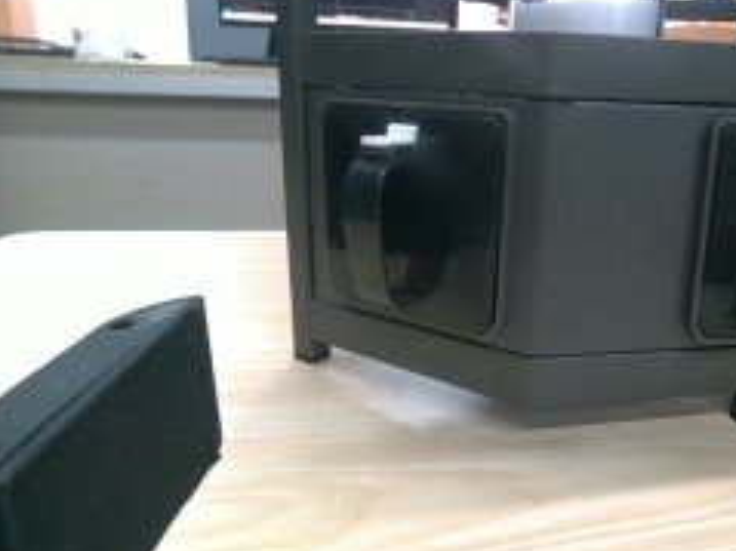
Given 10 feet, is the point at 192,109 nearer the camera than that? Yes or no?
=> yes
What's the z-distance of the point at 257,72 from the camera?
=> 5.1 feet
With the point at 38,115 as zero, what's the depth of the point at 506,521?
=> -4.6 feet
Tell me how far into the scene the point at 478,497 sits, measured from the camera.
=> 0.6 feet
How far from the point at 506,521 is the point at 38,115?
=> 5.3 feet
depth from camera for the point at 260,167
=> 5.4 feet
